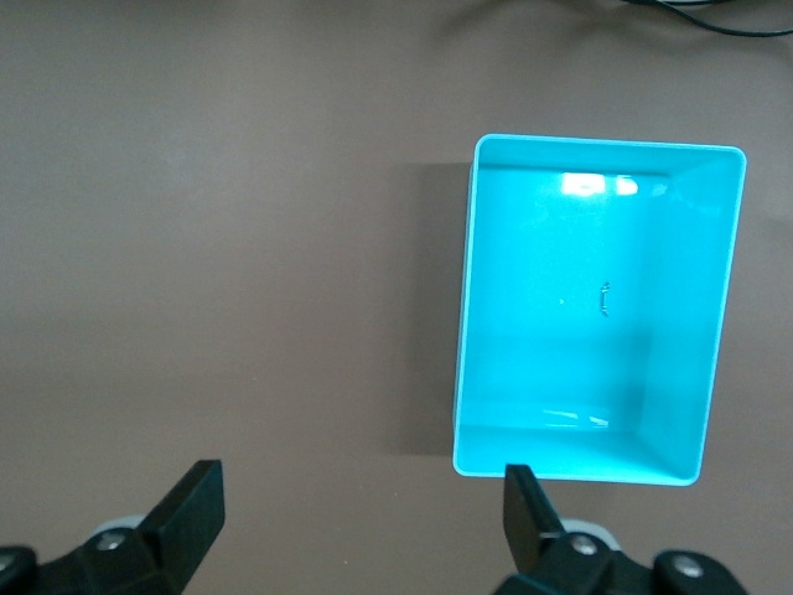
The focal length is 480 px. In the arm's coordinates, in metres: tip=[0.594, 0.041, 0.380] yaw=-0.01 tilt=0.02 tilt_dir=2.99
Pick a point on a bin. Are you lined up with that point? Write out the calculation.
Bin: at (581, 360)
Going straight down, the gripper lands at: (394, 314)
Offset right in the picture: about 0.214 m
Offset up in the picture: about -0.054 m
Picture right, in the arm's axes = (cos(yaw), sin(yaw)) = (cos(-0.01), sin(-0.01)) = (1.000, -0.010)
Picture up, in the arm's axes = (-sin(yaw), cos(yaw)) = (0.010, 1.000)
Move = offset right * picture right + offset up * picture up = 0.214 * (1.000, -0.010) + (-0.054) * (0.010, 1.000) = (0.213, -0.056) m
Goal = tip + move = (0.594, 0.041) + (0.213, -0.056) = (0.807, -0.015) m
Distance to move = sqrt(0.213^2 + (-0.056)^2) = 0.220 m
Lined up (within 0.02 m)? 0.220 >= 0.02, so no
